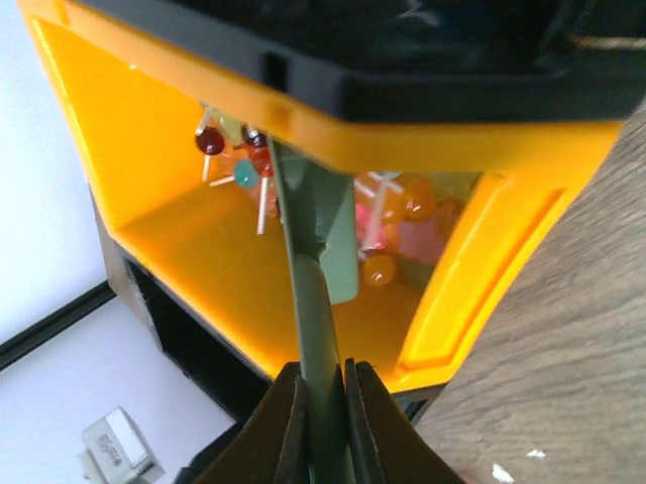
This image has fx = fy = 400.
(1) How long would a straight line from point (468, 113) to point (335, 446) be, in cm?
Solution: Around 6.3 centimetres.
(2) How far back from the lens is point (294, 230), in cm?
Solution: Looks like 11.8 centimetres.
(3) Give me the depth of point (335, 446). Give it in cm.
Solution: I'd say 7.0 centimetres.
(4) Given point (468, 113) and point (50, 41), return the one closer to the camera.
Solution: Point (468, 113), by the look of it.
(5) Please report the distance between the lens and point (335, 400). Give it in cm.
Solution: It's 7.5 centimetres away.
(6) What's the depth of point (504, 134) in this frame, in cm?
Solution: I'd say 7.2 centimetres.
